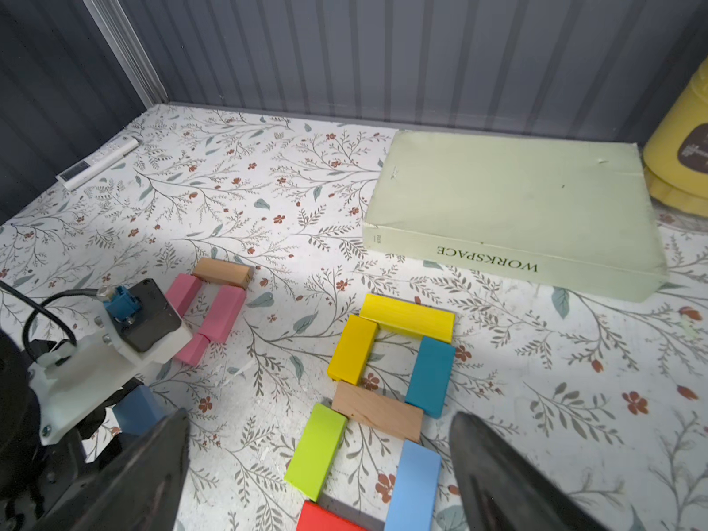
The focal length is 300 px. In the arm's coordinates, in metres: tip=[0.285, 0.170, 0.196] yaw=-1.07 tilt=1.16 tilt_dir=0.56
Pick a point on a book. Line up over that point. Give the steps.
Book: pixel (509, 206)
Where the gripper would land: (358, 488)
Offset right in the image: about 0.182 m
Offset up in the image: about 0.228 m
Image right, in the arm's axes = (cos(yaw), sin(yaw)) = (cos(-1.07), sin(-1.07)) = (0.480, -0.877)
Image up, in the arm's axes = (-sin(yaw), cos(yaw)) = (0.877, 0.480)
Move = offset right * image right + offset up * image up = 0.182 * (0.480, -0.877) + 0.228 * (0.877, 0.480) = (0.287, -0.050) m
Goal = tip + move = (0.285, 0.170) + (0.287, -0.050) = (0.572, 0.120) m
Distance to move = sqrt(0.287^2 + (-0.050)^2) = 0.291 m
Already lined up (within 0.02 m)? 0.291 >= 0.02, so no
